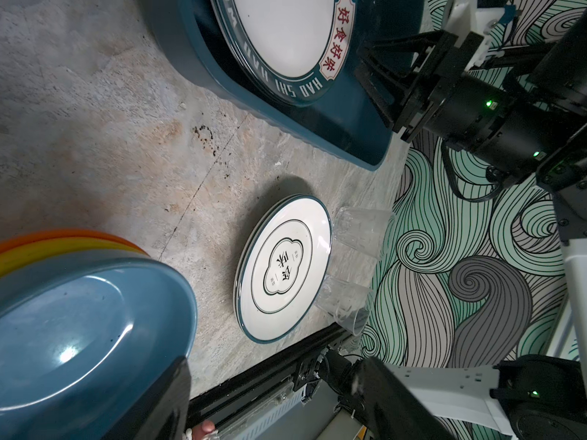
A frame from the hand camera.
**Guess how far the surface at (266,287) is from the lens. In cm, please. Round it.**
33 cm

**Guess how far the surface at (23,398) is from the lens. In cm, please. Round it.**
11 cm

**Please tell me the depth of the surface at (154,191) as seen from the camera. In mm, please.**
199 mm

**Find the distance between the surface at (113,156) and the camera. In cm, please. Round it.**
17 cm

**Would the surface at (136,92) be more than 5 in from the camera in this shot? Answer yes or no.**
yes

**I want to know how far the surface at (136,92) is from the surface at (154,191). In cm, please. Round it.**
7 cm

